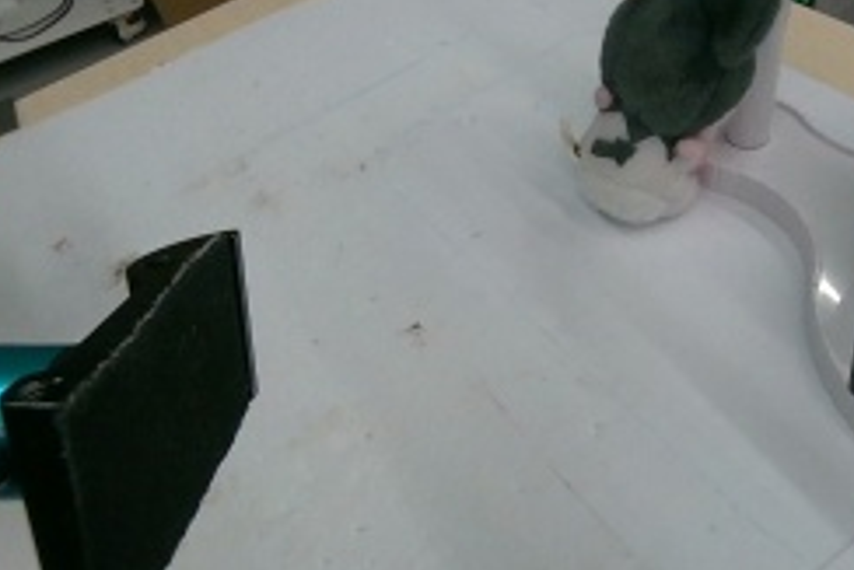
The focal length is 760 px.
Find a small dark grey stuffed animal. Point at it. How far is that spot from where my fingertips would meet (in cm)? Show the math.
Where the fingertips would meet: pixel (531, 284), depth ≈ 11.2 cm
Small dark grey stuffed animal: pixel (687, 29), depth ≈ 27.8 cm
Forward = object depth − fingertip depth = 27.8 − 11.2 = 16.6 cm
Right of the fingertips ≈ 7.0 cm
Down from the fingertips ≈ -8.4 cm
Distance = √(forward² + right² + down²) = √(16.6² + 7.0² + (-8.4)²) = 19.9 cm
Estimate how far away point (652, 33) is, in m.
0.28
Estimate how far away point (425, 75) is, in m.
0.45
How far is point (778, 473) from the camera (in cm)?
25.2
